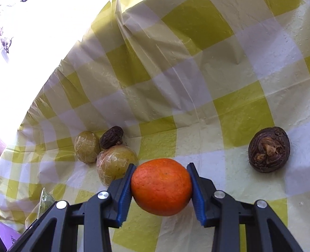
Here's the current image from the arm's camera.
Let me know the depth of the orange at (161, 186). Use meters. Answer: About 0.083 m.
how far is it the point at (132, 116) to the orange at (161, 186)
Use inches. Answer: About 5.5 in, straight-line.
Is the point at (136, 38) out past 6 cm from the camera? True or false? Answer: True
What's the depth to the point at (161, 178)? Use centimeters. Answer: Around 8.6 cm.
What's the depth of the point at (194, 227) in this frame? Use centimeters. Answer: Its depth is about 10.0 cm.
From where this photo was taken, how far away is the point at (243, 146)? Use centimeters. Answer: 11.9 cm.
